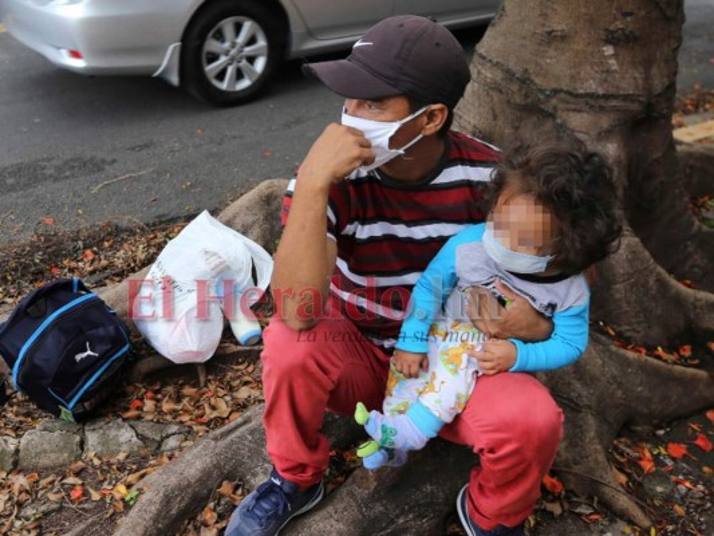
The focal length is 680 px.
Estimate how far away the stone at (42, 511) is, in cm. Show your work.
Endpoints: (17, 515), (61, 503)
Real span ≈ 17.2 cm
Apparent span = sqrt((61 - 17)^2 + (515 - 503)^2) = 46 px
Depth = focal length * real span / apparent span = 680 * 17.2 / 46 = 254.3 cm
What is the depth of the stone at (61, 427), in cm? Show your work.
Endpoints: (37, 425), (82, 427)
Real span ≈ 19.3 cm
Apparent span = sqrt((82 - 37)^2 + (427 - 425)^2) = 45 px
Depth = focal length * real span / apparent span = 680 * 19.3 / 45 = 291.6 cm
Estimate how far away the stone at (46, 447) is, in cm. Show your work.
Endpoints: (18, 449), (81, 451)
Real span ≈ 25.9 cm
Apparent span = sqrt((81 - 18)^2 + (451 - 449)^2) = 63 px
Depth = focal length * real span / apparent span = 680 * 25.9 / 63 = 279.6 cm
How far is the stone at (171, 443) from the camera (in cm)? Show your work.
Endpoints: (160, 447), (186, 439)
Real span ≈ 11.4 cm
Apparent span = sqrt((186 - 160)^2 + (447 - 439)^2) = 27 px
Depth = focal length * real span / apparent span = 680 * 11.4 / 27 = 287.1 cm
